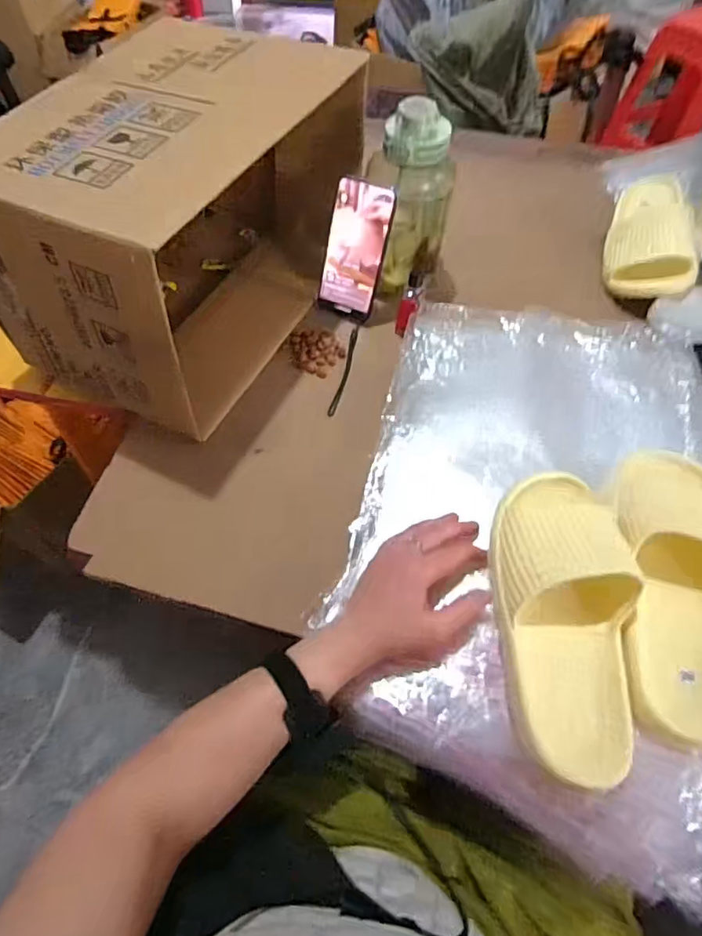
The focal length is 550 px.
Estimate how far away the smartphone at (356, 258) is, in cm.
66.8
